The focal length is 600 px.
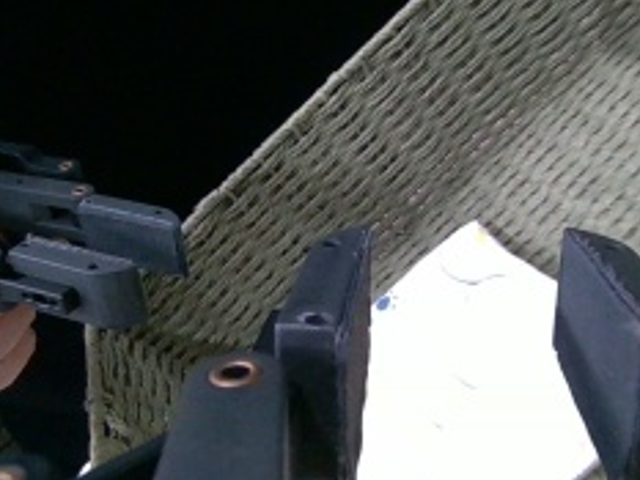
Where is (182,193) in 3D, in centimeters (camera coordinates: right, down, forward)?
(-22.2, -7.8, 103.3)

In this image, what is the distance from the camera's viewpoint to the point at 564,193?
1.083 feet

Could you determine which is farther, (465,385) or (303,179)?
(303,179)

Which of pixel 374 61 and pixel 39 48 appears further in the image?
pixel 39 48

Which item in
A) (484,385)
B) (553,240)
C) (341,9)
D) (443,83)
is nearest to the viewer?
(484,385)

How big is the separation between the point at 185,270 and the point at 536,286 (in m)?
0.164

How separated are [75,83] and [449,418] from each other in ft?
2.601

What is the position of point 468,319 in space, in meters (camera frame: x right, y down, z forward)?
(0.078, 0.042, 0.305)

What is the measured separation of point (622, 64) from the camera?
1.145 feet

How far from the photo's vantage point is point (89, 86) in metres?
0.902

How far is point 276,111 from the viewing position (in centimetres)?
99.4

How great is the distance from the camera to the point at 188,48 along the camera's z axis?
0.911 metres

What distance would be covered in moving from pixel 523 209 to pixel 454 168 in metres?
0.058

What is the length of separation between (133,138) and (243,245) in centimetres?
66.0

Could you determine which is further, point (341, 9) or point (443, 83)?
point (341, 9)

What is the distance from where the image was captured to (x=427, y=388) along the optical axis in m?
0.305

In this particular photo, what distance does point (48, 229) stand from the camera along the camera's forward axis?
23.6 cm

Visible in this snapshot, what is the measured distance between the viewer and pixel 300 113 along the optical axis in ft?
1.097

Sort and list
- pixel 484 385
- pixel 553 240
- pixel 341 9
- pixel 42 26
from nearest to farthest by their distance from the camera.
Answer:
pixel 484 385, pixel 553 240, pixel 42 26, pixel 341 9

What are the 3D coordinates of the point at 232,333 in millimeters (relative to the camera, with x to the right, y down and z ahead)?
(-54, 59, 393)

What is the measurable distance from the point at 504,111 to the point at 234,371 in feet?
1.110

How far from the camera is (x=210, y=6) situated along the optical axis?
34.97 inches

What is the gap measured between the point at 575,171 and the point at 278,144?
17.1cm
